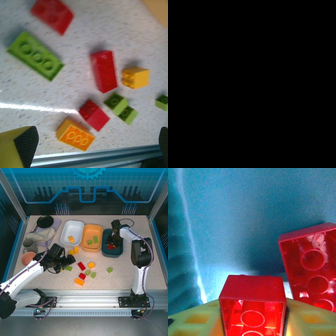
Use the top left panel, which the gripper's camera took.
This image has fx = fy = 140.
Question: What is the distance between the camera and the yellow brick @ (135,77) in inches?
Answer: The depth is 9.4in.

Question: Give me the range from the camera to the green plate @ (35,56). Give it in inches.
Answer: Approximately 6.7in.

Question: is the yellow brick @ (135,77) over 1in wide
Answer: Yes

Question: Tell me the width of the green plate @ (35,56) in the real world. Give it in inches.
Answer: Roughly 1.2in.

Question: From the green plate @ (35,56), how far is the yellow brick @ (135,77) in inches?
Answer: Just about 6.4in.

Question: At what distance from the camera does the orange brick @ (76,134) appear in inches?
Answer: I'd say 8.8in.

